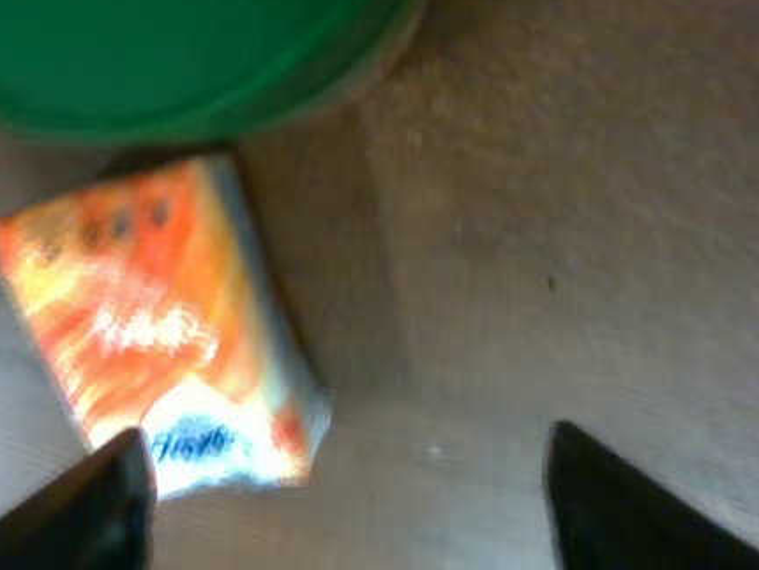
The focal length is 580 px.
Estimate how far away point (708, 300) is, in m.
0.135
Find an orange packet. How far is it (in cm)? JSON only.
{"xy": [129, 260], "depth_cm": 11.6}
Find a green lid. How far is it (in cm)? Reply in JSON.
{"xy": [106, 37], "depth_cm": 13.0}
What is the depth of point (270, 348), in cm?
12.6
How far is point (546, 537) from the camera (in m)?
0.154
